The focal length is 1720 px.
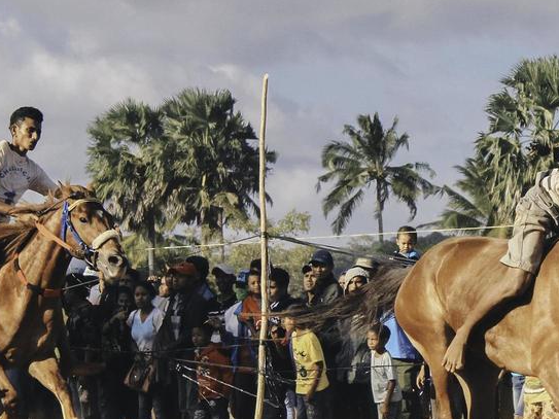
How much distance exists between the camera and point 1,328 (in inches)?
604

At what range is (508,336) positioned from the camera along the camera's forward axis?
13050 mm

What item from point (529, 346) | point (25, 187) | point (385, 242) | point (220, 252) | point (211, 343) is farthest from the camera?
point (220, 252)

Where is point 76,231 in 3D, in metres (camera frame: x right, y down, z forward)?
(-1.69, 0.18, 14.59)

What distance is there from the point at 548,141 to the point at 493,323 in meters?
42.7

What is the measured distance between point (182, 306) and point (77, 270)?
16.0ft

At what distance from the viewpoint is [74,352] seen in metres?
21.7

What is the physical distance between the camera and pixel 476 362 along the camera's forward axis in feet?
44.6

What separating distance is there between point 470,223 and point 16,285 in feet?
156

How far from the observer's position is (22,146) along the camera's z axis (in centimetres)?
1618

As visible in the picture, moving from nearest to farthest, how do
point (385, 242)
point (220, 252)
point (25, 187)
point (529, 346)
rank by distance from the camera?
point (529, 346)
point (25, 187)
point (385, 242)
point (220, 252)

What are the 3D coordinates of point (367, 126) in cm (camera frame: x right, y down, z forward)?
(380, -362, 7468)

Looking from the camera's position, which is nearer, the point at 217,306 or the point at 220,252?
the point at 217,306

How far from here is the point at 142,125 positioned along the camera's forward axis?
67.4 m

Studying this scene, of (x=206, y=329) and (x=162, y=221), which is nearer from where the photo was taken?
(x=206, y=329)

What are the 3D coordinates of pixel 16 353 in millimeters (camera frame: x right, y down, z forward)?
(-2300, 1272, 15405)

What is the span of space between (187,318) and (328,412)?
6.88 ft

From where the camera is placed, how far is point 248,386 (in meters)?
21.5

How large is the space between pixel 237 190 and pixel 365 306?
168 ft

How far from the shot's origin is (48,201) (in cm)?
1494

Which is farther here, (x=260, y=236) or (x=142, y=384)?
(x=142, y=384)

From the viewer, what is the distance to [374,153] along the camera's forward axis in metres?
75.3

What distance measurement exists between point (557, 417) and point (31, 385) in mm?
7459
